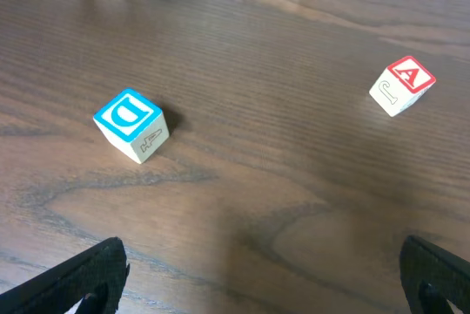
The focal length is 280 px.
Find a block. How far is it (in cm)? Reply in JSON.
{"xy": [130, 121], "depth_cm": 16.6}
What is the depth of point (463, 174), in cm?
21.4
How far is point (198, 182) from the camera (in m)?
0.186
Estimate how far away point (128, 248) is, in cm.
16.4
